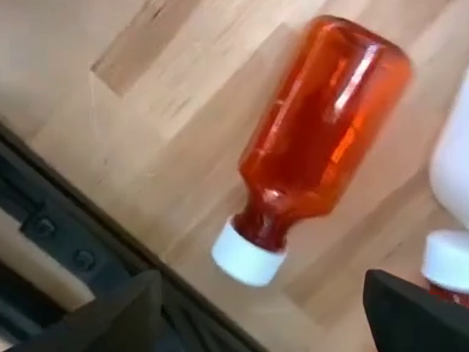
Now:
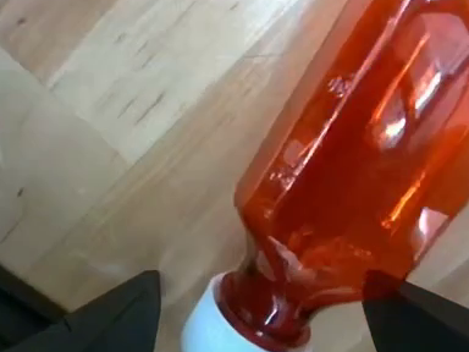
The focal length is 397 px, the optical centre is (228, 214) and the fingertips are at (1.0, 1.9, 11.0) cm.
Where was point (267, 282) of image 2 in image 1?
[259, 211]
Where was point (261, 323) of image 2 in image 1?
[258, 235]
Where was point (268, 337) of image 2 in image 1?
[262, 243]
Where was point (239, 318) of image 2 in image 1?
[246, 234]
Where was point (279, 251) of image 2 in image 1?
[263, 190]
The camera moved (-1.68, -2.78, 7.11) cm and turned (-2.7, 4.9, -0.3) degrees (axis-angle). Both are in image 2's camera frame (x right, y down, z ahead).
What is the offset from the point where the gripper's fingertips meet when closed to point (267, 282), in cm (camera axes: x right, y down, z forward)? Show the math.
Match in image 1: (259, 211)
Lens distortion: small
Without the rotation = (259, 211) rotated by (2.7, -4.9, 0.3) degrees = (225, 192)
Shift in y = 192 - 282 = -90 px
Pixels from centre = 192 - 214 = -22 px
Depth = (focal length * move down - pixels from centre * move ahead) / shift = (397 * (-2.78) - (-22) * 7.11) / (-90) = (-1103.66 - (-156.42)) / (-90) = -947.24 / (-90) = 10.5 cm
Right of the camera = (x - centre x) * depth / focal length = (267 - 228) * 10.5 / 397 = 1.0 cm
Down from the camera = (y - centre y) * depth / focal length = (282 - 214) * 10.5 / 397 = 1.8 cm
From the fingertips = (right, down, depth) - fingertips = (1.0, 1.8, 10.5) - (1.0, 1.9, 11.0) = (0.0, -0.1, -0.5) cm
Between the fingers? yes
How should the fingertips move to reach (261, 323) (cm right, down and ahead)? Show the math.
Match in image 1: (258, 235)
Lens distortion: small
Without the rotation = (258, 235) rotated by (2.7, -4.9, 0.3) degrees = (224, 216)
Shift in y = 216 - 323 = -107 px
Pixels from centre = 216 - 214 = 2 px
Depth = (focal length * move down - pixels from centre * move ahead) / shift = (397 * (-2.78) - 2 * 7.11) / (-107) = (-1103.66 - 14.22) / (-107) = -1117.88 / (-107) = 10.4 cm
Right of the camera = (x - centre x) * depth / focal length = (261 - 228) * 10.4 / 397 = 0.9 cm
Down from the camera = (y - centre y) * depth / focal length = (323 - 214) * 10.4 / 397 = 2.9 cm
From the fingertips = (right, down, depth) - fingertips = (0.9, 2.9, 10.4) - (1.0, 1.9, 11.0) = (-0.1, 1.0, -0.6) cm
Between the fingers? yes
